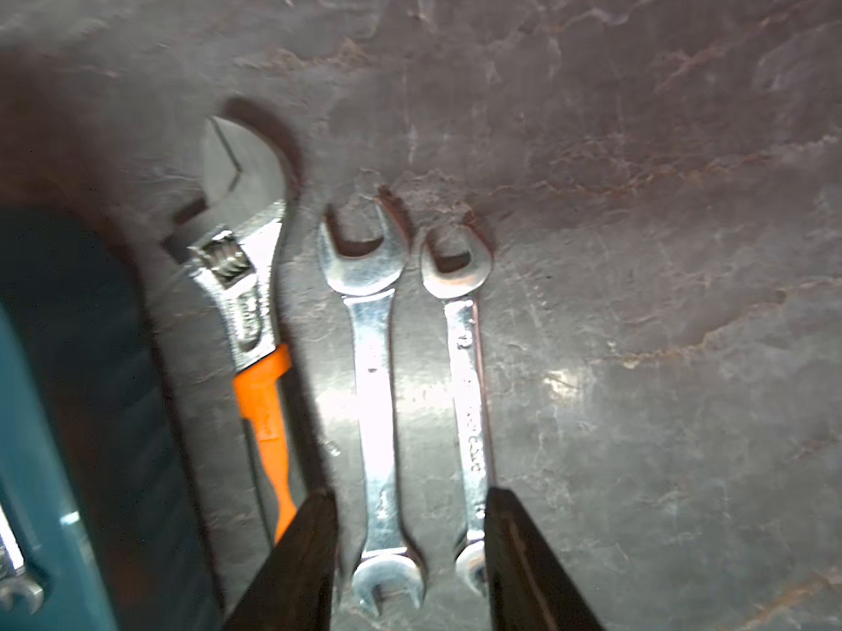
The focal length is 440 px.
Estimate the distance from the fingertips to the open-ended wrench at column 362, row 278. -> The fingertips are 8.8 cm from the open-ended wrench at column 362, row 278.
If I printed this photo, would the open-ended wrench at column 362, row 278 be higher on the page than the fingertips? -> Yes.
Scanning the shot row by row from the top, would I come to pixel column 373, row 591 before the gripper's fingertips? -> No.
